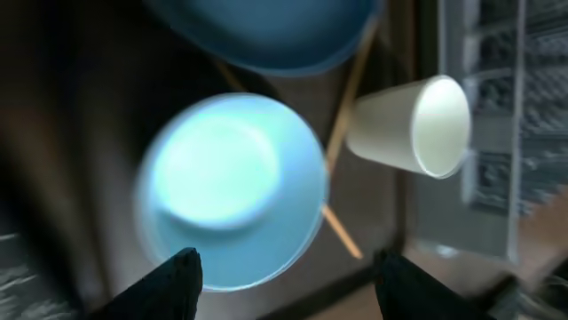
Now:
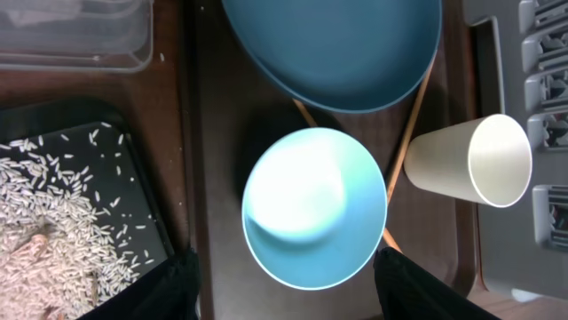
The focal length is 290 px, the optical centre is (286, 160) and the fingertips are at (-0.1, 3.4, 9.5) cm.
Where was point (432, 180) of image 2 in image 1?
[373, 149]
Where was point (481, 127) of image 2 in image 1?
[424, 91]
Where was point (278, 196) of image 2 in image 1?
[195, 177]
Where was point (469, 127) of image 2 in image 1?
[413, 91]
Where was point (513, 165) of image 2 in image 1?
[453, 133]
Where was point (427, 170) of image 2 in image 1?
[368, 138]
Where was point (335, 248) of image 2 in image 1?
[267, 231]
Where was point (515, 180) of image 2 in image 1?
[454, 149]
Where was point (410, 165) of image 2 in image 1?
[350, 132]
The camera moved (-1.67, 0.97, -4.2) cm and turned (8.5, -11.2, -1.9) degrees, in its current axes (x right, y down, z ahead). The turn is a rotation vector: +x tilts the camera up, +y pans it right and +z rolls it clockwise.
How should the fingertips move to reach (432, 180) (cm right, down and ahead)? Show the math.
Same point in image 1: (373, 149)
Lens distortion: small
With the camera's turn undone = (373, 149) rotated by (-8.5, 11.2, 1.9) degrees = (440, 197)
Shift in y = 197 - 180 = 17 px
Pixels from centre = 197 - 160 = 37 px
Depth = (focal length * move down - pixels from centre * move ahead) / shift = (290 * 0.97 - 37 * (-4.2)) / 17 = (281.3 - (-155.4)) / 17 = 436.7 / 17 = 25.7 cm
Right of the camera = (x - centre x) * depth / focal length = (432 - 286) * 25.7 / 290 = 12.9 cm
Down from the camera = (y - centre y) * depth / focal length = (180 - 160) * 25.7 / 290 = 1.8 cm
Offset = (right, down, depth) - fingertips = (12.9, 1.8, 25.7) - (-0.1, 3.4, 9.5) = (13.0, -1.6, 16.2) cm
Between the fingers? no
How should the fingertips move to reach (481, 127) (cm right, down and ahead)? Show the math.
Same point in image 1: (424, 91)
Lens distortion: small
With the camera's turn undone = (424, 91) rotated by (-8.5, 11.2, 1.9) degrees = (499, 136)
Shift in x = 499 - 481 = 18 px
Pixels from centre = 499 - 286 = 213 px
Depth = (focal length * move right - pixels from centre * move ahead) / shift = (290 * (-1.67) - 213 * (-4.2)) / 18 = (-484.3 - (-894.6)) / 18 = 410.3 / 18 = 22.8 cm
Right of the camera ~ 15.6 cm
Down from the camera ~ -2.6 cm
Offset = (right, down, depth) - fingertips = (15.6, -2.6, 22.8) - (-0.1, 3.4, 9.5) = (15.7, -6.0, 13.3) cm
Between the fingers? no
